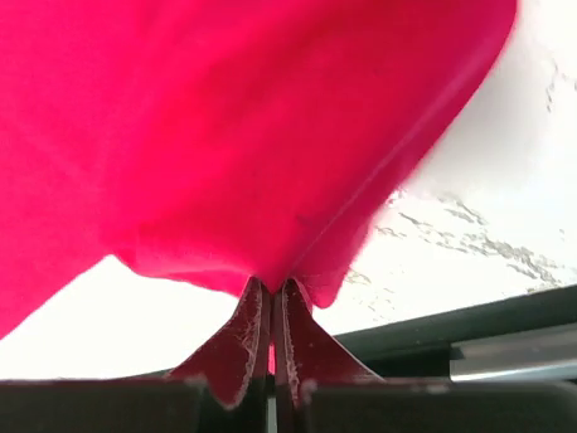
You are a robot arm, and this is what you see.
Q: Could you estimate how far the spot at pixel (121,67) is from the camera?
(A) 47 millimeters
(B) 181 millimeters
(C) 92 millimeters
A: B
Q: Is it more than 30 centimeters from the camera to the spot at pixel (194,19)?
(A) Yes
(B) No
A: B
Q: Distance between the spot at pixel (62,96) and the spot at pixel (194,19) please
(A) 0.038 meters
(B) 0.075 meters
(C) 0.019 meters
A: B
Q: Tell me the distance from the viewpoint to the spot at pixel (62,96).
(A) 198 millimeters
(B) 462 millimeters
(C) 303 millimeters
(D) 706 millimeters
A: A
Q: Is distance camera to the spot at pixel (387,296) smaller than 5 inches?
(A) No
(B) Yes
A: A
